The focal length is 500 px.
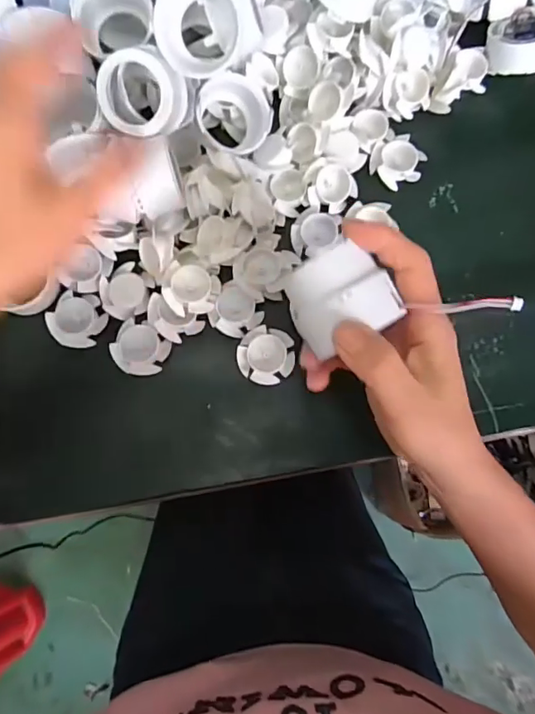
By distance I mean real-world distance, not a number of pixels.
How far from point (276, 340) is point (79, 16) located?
254mm

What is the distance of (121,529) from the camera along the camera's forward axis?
3.371ft

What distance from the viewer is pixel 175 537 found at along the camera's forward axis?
1.822 feet

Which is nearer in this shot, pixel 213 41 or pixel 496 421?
pixel 213 41

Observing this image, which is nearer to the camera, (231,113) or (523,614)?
(523,614)

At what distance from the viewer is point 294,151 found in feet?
1.276

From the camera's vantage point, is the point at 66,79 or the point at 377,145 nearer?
the point at 66,79

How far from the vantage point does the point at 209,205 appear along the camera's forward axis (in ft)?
1.176

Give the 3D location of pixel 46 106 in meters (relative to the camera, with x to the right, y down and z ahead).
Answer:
(-0.153, -0.174, 0.347)

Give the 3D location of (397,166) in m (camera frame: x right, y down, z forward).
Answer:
(0.102, -0.149, 0.391)

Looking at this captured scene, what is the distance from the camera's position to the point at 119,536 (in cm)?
102.6

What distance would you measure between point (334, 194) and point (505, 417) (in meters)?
0.210

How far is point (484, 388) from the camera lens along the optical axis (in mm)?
370

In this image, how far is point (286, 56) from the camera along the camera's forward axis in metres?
0.382

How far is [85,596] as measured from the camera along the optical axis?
3.317 ft

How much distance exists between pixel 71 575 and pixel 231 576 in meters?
0.628

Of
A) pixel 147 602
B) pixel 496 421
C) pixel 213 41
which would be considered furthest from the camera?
pixel 147 602

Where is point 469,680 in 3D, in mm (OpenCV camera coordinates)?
(408, 652, 1008)

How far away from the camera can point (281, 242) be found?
381mm

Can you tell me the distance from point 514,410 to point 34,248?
327mm

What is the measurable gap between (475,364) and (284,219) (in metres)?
0.180

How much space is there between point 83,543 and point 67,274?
2.695 ft

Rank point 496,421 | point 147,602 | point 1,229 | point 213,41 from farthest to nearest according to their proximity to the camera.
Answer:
1. point 147,602
2. point 496,421
3. point 213,41
4. point 1,229
